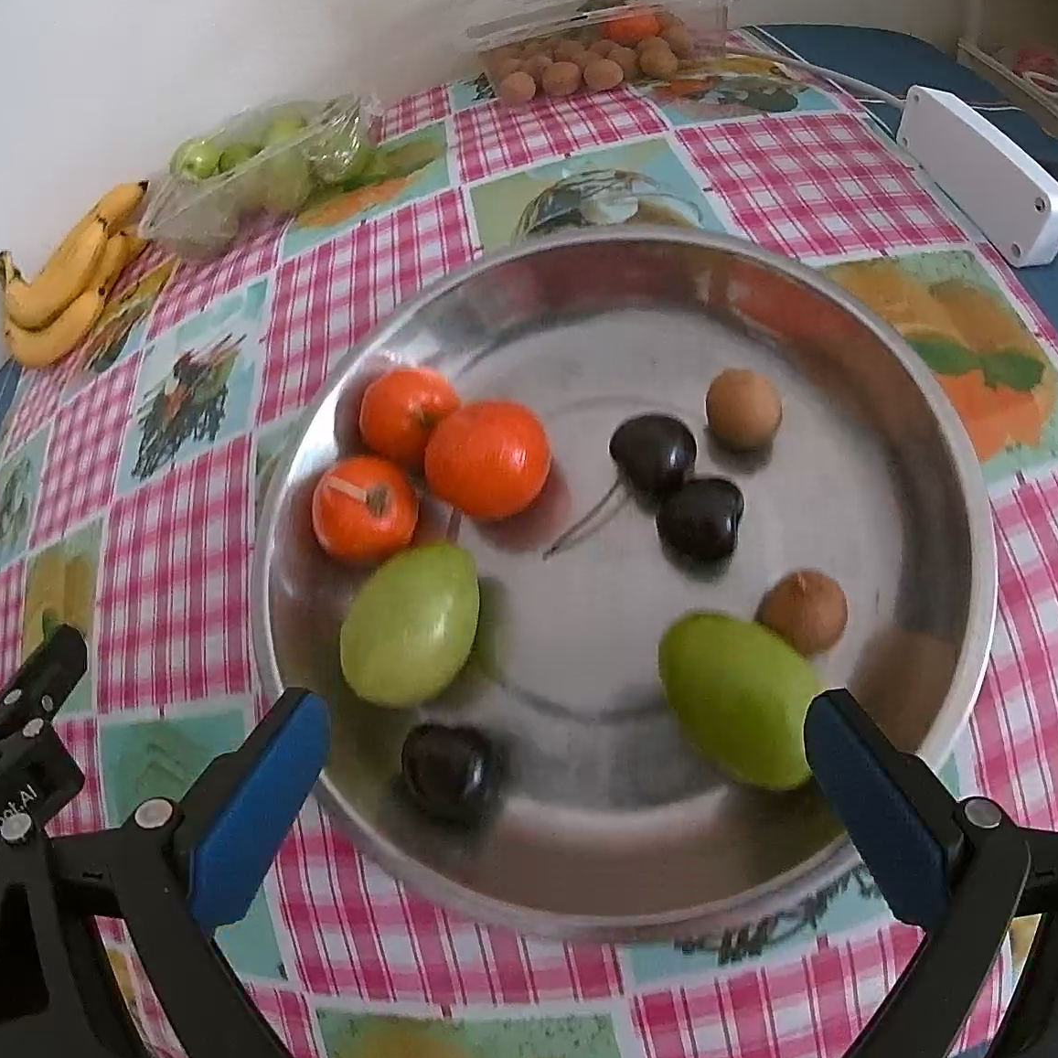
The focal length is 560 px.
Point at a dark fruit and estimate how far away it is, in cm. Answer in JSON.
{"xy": [700, 517], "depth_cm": 16.2}
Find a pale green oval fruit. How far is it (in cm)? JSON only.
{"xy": [411, 620], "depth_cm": 15.6}
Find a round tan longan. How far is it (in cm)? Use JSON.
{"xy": [563, 75], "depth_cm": 28.7}
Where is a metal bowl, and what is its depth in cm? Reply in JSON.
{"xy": [614, 834], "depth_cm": 15.0}
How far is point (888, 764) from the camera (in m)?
0.07
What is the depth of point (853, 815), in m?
0.08
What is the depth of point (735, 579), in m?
0.17
